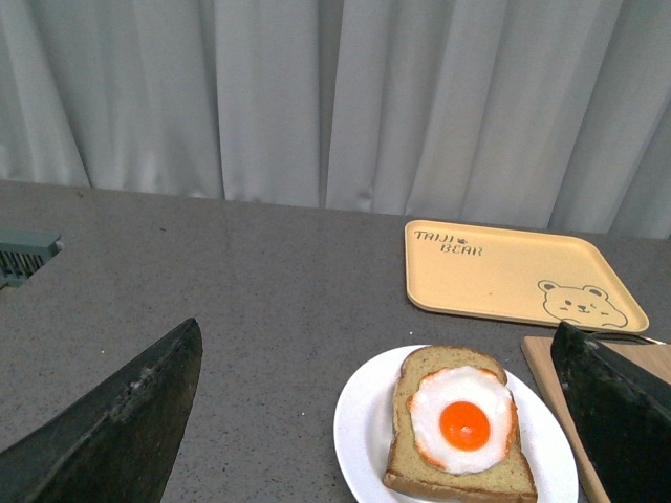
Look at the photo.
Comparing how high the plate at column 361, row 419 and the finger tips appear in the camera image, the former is lower.
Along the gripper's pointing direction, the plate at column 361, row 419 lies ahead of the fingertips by 16.7 centimetres.
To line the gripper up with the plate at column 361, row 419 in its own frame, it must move 23.9 centimetres down.
